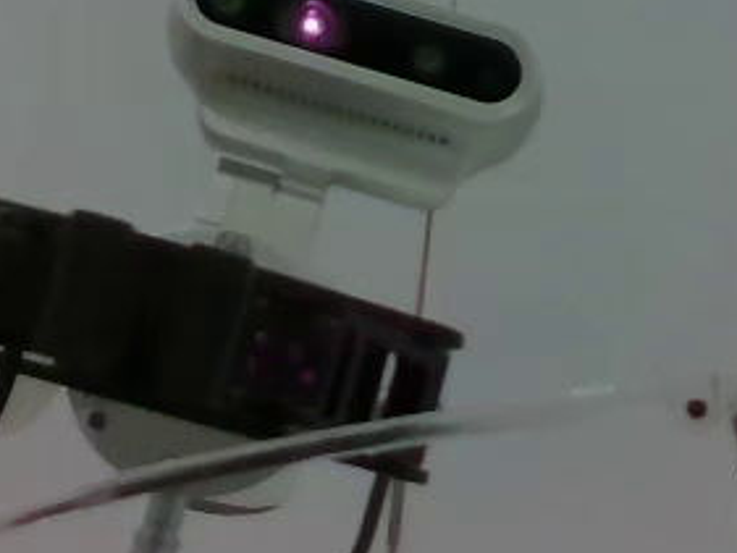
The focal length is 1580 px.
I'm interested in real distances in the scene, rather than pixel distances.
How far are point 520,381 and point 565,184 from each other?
3.91 inches

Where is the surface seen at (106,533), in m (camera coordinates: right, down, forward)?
(-0.127, 0.124, 0.785)

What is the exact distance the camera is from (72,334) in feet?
1.26

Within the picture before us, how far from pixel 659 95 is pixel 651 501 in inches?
7.91

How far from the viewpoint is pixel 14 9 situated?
754 mm

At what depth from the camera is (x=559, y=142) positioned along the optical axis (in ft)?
2.55

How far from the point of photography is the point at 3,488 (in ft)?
2.57

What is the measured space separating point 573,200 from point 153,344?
1.392ft

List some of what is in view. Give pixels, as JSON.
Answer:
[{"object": "clear glasses", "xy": [323, 452]}]

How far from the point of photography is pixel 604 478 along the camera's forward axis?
0.79 meters

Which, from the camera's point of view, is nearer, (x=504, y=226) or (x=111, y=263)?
(x=111, y=263)

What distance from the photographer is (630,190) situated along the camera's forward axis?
2.562 ft

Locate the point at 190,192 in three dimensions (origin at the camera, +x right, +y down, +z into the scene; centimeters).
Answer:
(-8.6, -4.1, 76.6)

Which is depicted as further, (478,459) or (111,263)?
(478,459)

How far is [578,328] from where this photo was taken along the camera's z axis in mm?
785

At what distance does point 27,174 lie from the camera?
0.76m

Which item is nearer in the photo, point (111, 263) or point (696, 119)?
point (111, 263)

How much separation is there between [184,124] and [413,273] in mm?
133
